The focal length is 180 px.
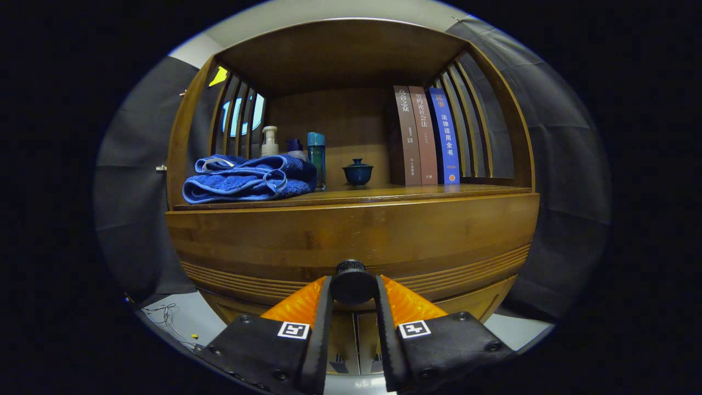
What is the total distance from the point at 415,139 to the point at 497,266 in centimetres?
30.9

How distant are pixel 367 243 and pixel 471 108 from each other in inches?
15.95

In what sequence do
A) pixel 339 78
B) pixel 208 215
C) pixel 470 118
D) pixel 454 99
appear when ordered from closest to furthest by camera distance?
pixel 208 215, pixel 470 118, pixel 454 99, pixel 339 78

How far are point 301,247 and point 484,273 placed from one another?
0.22 metres

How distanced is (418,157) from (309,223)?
0.28 meters

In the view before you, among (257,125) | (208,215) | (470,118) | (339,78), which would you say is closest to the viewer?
(208,215)

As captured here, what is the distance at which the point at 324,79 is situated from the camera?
0.39 m

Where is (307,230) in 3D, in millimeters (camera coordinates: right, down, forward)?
(-44, 28, 162)

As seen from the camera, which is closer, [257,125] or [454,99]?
[454,99]

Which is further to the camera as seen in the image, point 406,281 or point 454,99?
point 454,99

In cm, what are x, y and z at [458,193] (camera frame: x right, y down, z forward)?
(11.1, -1.3, 16.9)

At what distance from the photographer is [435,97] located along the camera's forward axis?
1.024 feet

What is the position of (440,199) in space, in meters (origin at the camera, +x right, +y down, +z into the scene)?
(0.085, -0.005, 0.163)

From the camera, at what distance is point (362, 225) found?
0.533ft

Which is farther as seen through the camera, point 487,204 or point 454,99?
point 454,99

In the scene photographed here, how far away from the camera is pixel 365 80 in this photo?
0.41 metres

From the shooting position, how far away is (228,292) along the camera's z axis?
0.529 ft

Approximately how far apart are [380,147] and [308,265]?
0.44 metres

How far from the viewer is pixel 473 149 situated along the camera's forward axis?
30.2cm

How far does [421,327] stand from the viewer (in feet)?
0.20

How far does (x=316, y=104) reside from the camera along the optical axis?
0.48m

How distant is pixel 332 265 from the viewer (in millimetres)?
165

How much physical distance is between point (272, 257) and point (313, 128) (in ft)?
1.53
